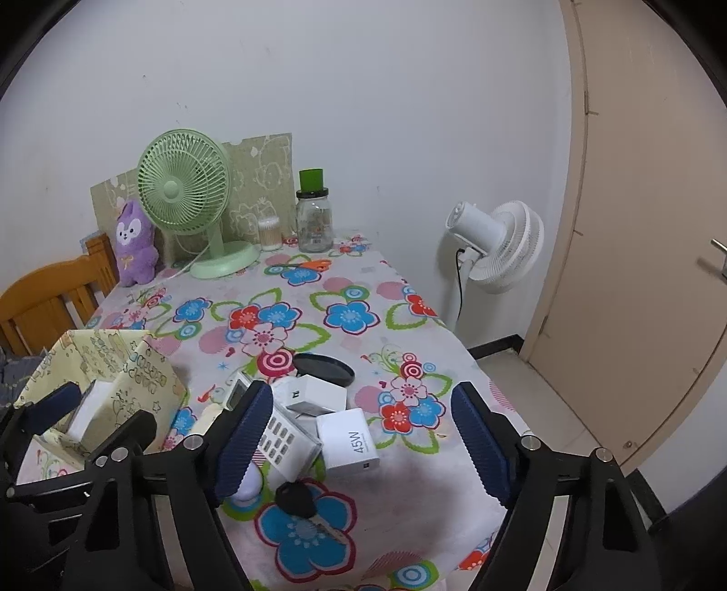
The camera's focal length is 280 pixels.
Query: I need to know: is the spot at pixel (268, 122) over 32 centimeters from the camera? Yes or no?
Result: yes
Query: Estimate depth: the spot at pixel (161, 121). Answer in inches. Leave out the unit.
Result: 17.4
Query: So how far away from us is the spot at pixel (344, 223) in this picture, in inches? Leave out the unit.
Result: 30.1
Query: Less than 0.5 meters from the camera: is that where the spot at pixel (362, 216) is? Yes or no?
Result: no
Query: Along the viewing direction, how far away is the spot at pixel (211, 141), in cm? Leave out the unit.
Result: 37.5
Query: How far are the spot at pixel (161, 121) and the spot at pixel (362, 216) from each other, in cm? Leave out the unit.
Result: 63.6
